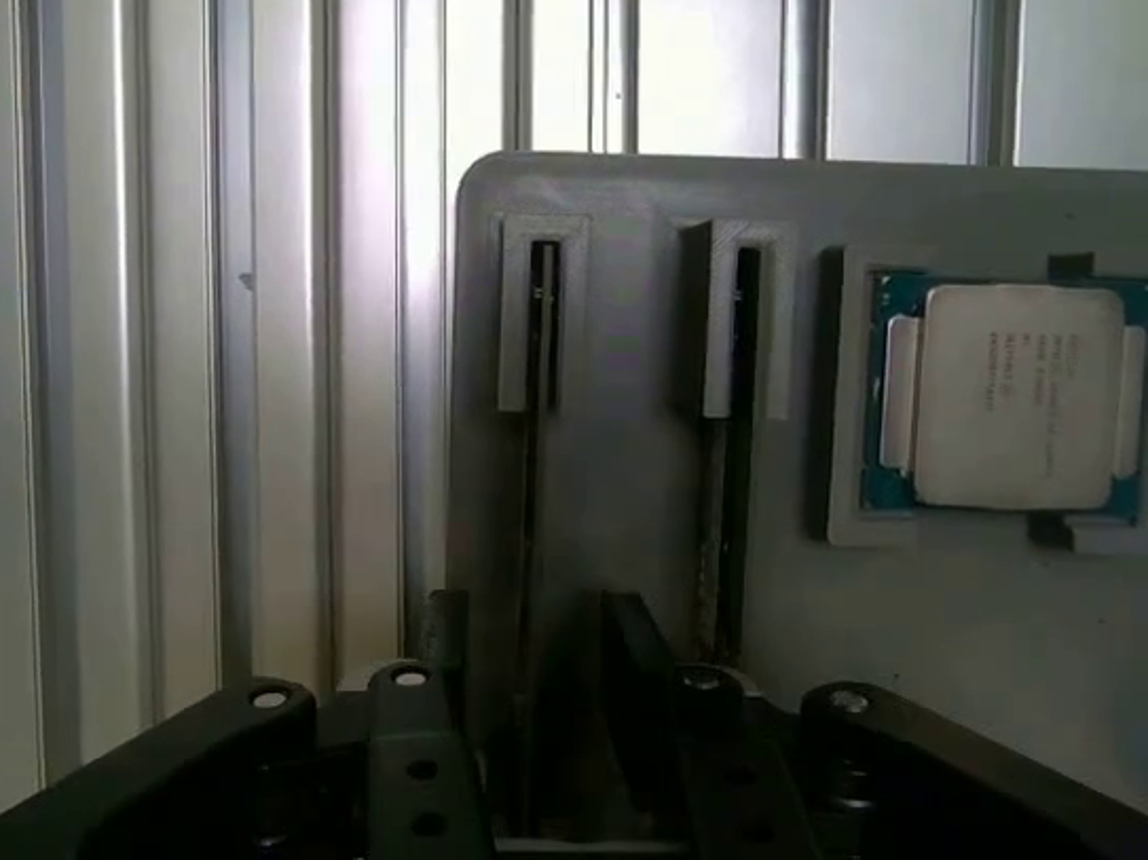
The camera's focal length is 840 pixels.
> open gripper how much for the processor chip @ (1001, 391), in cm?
About 3.8 cm.
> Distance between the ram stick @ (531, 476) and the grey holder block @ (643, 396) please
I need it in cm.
About 2.8 cm, straight-line.
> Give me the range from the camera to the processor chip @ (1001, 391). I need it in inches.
Roughly 6.1 in.
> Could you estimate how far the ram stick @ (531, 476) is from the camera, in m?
About 0.168 m from the camera.
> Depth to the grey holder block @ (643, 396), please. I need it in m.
0.169 m.
